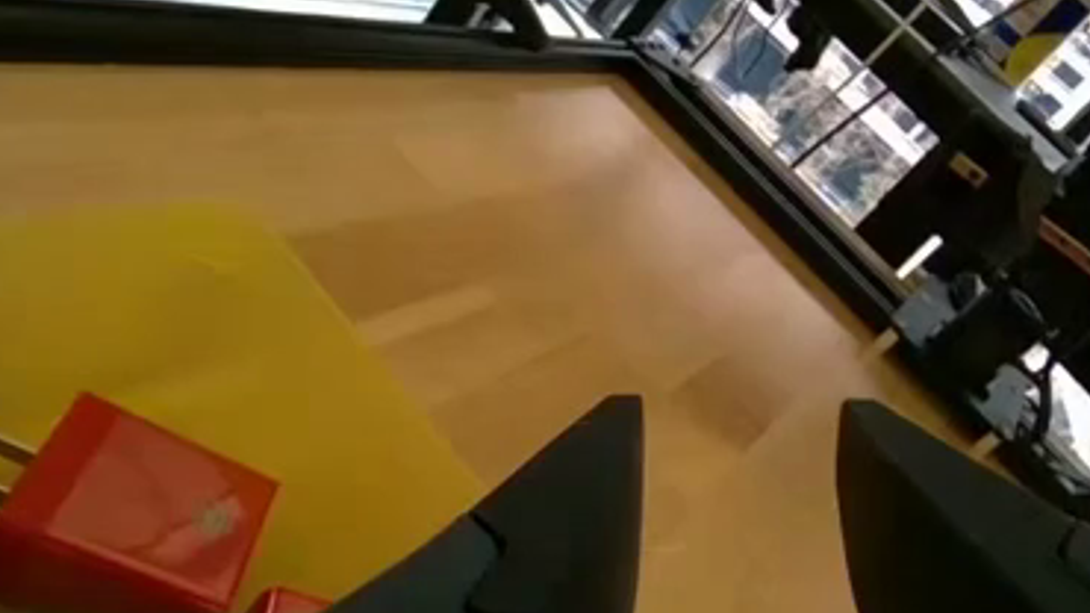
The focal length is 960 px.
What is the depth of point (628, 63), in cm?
79.6
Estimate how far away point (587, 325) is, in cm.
48.0
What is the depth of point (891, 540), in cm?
8.6
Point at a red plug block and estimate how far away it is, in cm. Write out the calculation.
Position in the image: (125, 526)
Opposite edges: (15, 484), (236, 588)
Span in pixels = sqrt((236 - 15)**2 + (588 - 484)**2) = 244 px
Actual span ~ 5.5 cm
Distance from the camera = focal length * actual span / span in pixels = 960 * 5.5 / 244 = 21.6 cm
